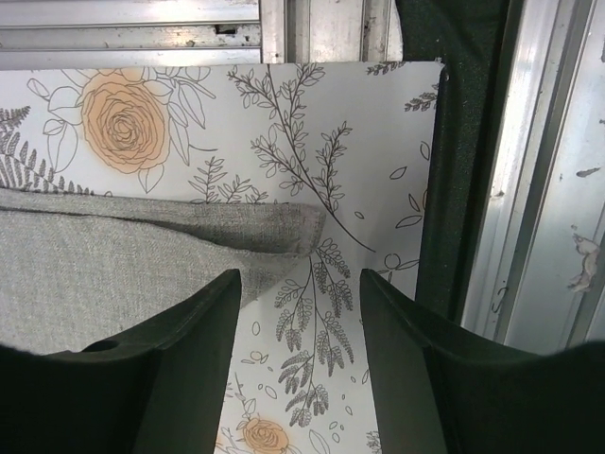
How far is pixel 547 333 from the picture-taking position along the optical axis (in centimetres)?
15.1

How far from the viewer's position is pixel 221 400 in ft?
0.388

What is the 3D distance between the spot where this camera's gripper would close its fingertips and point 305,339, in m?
0.040

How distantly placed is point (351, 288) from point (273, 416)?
90mm

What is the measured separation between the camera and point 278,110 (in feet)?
0.454

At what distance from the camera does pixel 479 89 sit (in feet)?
0.429

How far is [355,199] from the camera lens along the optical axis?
14.5 cm

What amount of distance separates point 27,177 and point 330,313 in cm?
15.4

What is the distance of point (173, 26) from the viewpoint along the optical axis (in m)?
0.149

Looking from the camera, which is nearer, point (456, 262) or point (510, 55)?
point (510, 55)

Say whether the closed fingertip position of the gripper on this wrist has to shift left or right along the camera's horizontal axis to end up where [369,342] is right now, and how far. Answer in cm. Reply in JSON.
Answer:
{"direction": "right", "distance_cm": 2.4}

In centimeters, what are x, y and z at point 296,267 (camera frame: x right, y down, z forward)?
(-0.3, 1.6, 16.1)

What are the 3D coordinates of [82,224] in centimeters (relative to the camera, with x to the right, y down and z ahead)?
(-10.4, -0.3, 17.3)

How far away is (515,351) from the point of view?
2.97 inches

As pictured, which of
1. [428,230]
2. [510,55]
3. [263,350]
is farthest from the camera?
[263,350]

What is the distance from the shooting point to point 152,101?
146mm

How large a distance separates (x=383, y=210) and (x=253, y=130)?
0.193 feet

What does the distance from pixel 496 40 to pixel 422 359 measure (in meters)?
0.115

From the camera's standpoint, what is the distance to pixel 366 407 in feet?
0.597

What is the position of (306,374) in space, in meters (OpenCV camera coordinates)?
(0.002, 0.070, 0.182)

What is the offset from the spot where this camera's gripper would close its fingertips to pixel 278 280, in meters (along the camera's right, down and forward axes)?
(-0.009, 0.003, 0.016)

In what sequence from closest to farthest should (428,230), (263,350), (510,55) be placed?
(510,55), (428,230), (263,350)

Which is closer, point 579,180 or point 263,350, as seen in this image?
point 579,180

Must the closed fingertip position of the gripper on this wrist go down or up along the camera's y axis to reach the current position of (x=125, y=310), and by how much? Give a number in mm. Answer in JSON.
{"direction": "down", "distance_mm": 22}

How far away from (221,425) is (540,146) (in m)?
0.204

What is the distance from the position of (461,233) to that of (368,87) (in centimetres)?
6.7

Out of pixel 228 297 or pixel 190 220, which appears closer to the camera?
pixel 228 297
